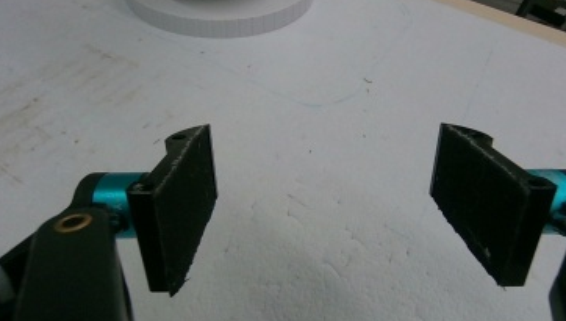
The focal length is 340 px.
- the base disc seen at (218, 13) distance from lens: 26.2 cm.
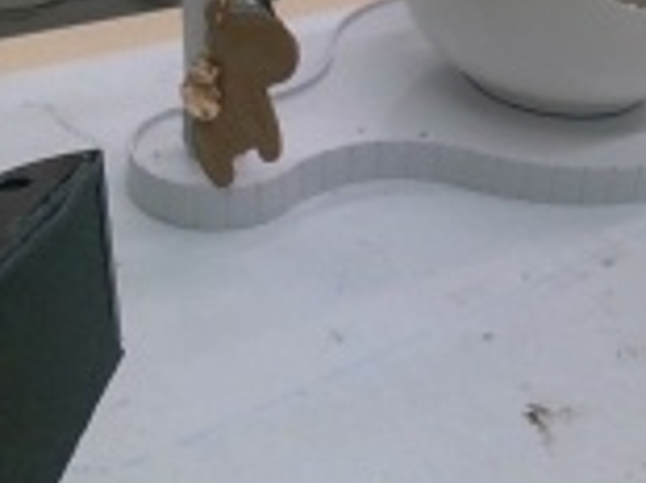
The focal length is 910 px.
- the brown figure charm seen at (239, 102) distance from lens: 26.5 cm.
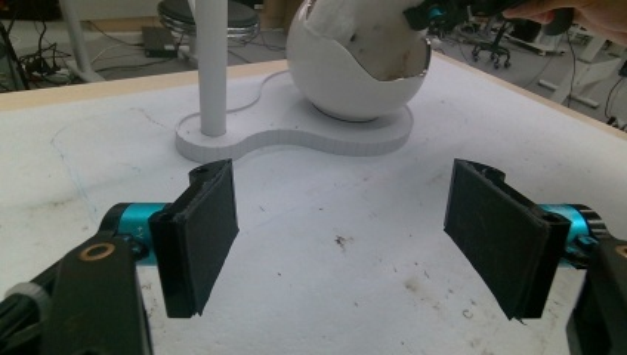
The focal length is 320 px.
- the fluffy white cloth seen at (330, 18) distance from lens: 25.2 cm.
